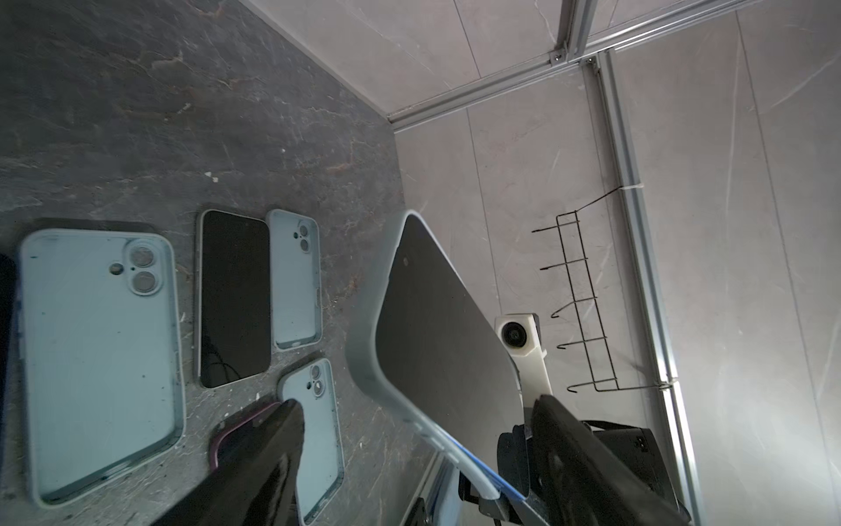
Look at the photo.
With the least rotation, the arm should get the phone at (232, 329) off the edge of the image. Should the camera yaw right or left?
Right
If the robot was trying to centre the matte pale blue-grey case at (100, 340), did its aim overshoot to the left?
No
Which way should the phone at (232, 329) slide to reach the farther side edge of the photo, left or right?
Right
